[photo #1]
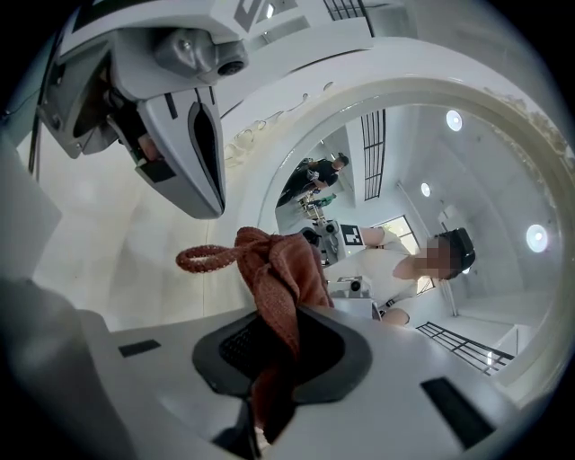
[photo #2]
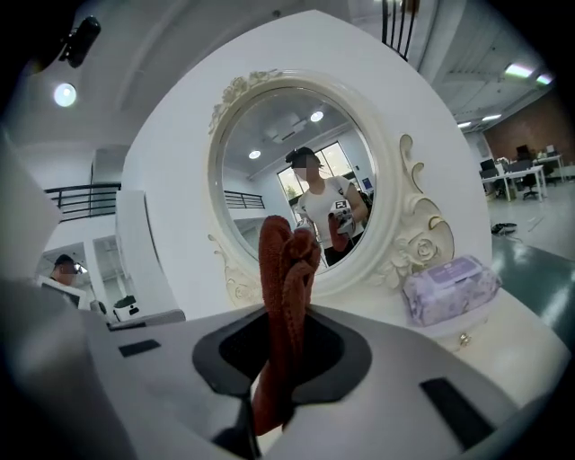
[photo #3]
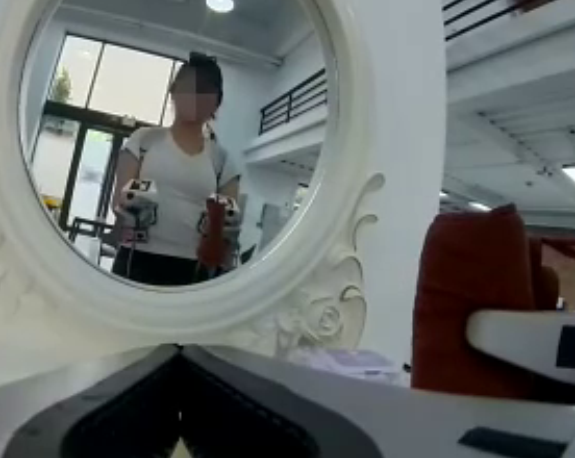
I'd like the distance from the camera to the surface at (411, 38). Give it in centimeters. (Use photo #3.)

I'd say 57.0 centimeters.

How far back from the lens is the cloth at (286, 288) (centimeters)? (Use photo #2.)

Roughly 8.8 centimeters from the viewpoint.

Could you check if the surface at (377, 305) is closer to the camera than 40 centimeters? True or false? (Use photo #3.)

false

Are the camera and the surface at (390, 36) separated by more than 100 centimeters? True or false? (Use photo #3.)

false

